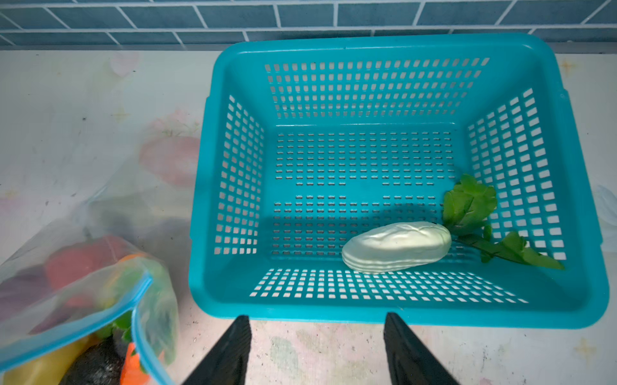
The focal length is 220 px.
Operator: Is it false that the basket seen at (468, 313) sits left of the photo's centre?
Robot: yes
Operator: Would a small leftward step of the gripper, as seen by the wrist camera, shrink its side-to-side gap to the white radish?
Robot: no
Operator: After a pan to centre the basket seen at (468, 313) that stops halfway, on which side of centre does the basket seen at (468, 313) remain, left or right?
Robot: right
